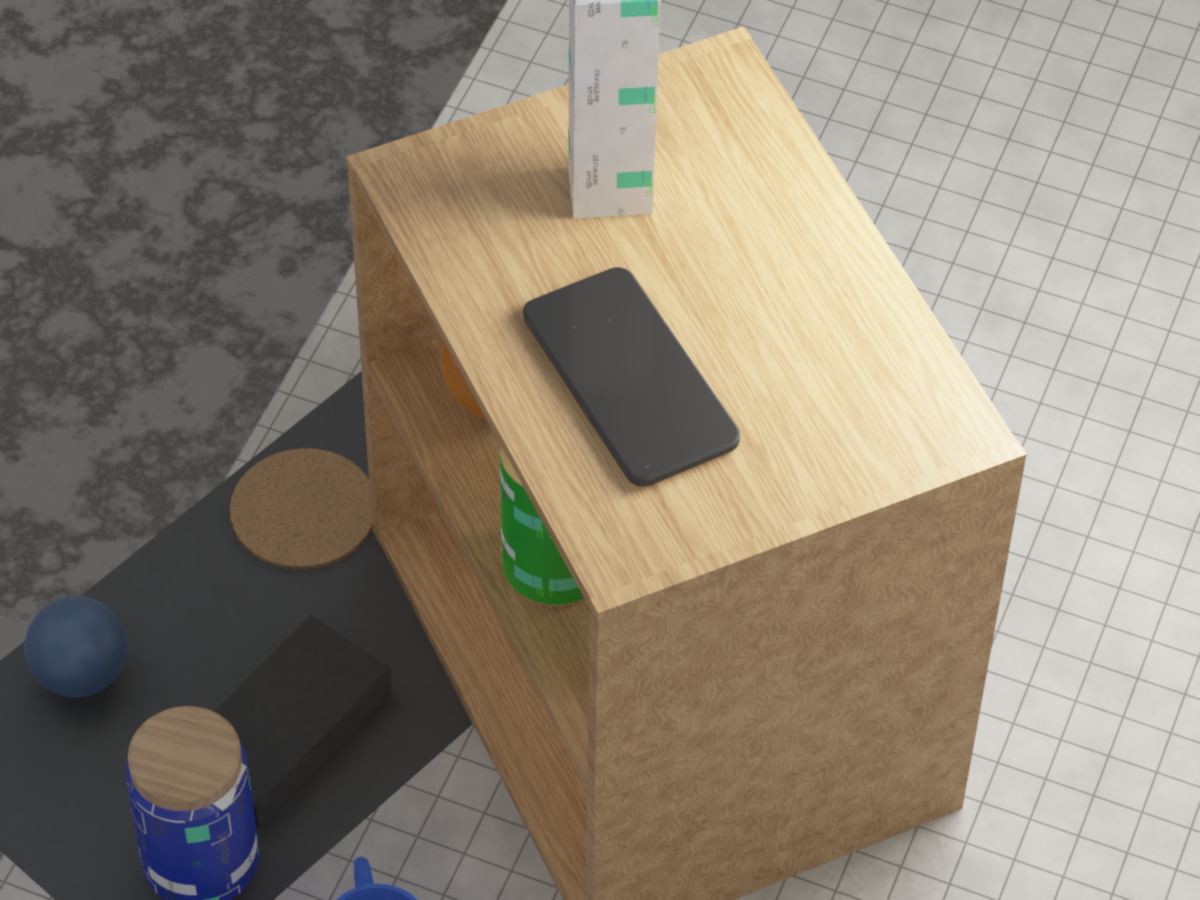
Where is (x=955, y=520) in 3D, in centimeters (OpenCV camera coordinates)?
(20.2, 4.0, 198.8)

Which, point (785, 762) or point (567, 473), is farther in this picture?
point (785, 762)

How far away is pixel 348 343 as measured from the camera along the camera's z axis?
8.200ft

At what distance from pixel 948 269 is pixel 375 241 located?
558 millimetres

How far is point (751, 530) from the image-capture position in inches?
76.09

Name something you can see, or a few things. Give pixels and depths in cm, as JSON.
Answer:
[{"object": "coaster", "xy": [302, 509], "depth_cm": 240.6}, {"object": "ball", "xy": [75, 646], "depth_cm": 226.7}]

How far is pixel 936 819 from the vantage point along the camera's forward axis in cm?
226.8

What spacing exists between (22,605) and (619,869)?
1431 millimetres

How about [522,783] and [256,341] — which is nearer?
[522,783]

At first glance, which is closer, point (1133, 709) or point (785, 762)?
point (785, 762)

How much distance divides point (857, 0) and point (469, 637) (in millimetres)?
667

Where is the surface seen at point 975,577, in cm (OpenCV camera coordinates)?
(22.0, 7.5, 204.8)

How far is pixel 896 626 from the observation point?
2052 mm

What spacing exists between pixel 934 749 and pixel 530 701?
11.04 inches

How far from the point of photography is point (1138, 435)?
8.063ft

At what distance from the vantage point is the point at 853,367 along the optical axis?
6.570 ft

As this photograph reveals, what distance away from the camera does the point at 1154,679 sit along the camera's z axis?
2335mm

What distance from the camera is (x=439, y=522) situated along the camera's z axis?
2.392 m
